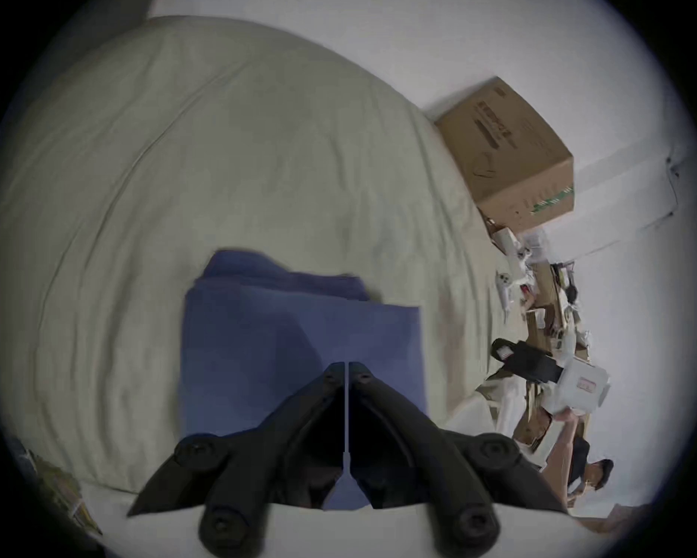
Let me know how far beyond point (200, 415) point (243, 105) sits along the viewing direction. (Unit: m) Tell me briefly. 0.097 m farther.
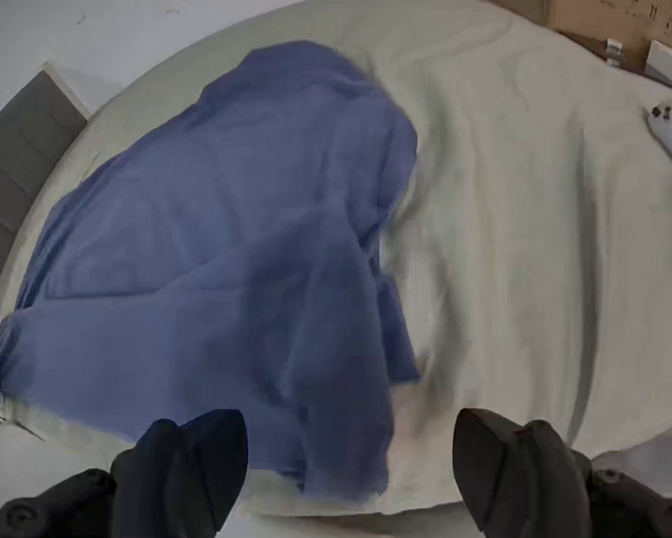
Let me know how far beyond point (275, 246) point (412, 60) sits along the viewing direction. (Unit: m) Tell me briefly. 0.057 m farther.
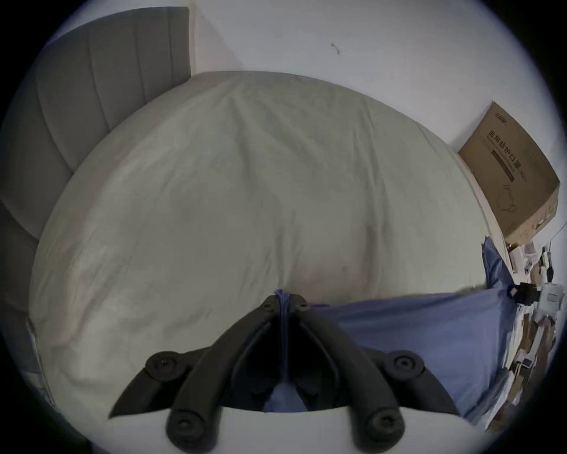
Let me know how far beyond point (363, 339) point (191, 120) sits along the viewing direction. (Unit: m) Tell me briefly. 0.092 m farther.
